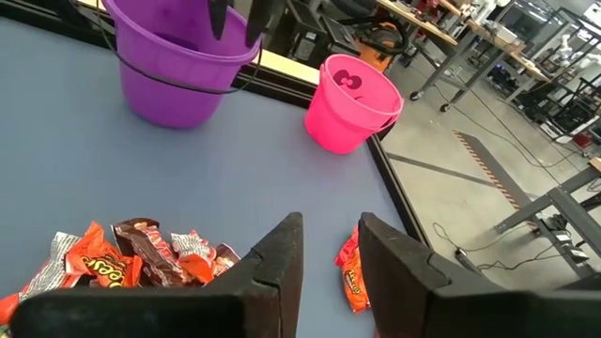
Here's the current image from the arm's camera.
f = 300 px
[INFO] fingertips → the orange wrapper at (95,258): 211 millimeters.
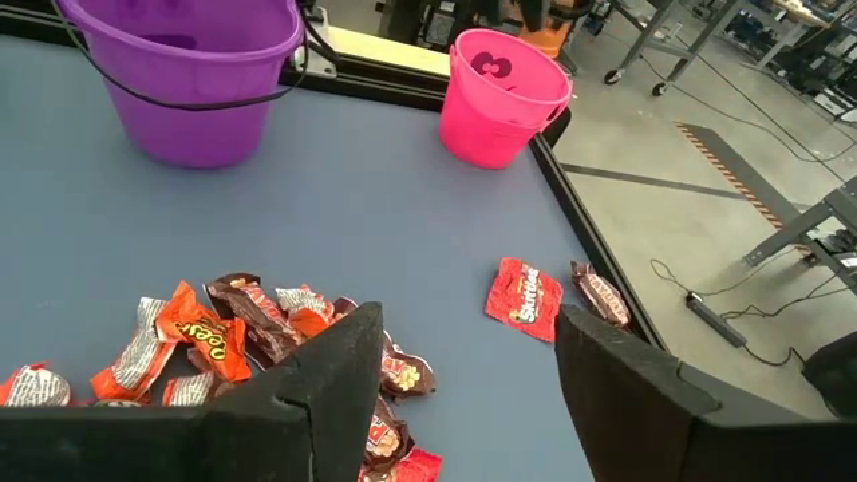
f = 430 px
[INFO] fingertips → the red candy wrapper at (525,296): 322 millimeters.
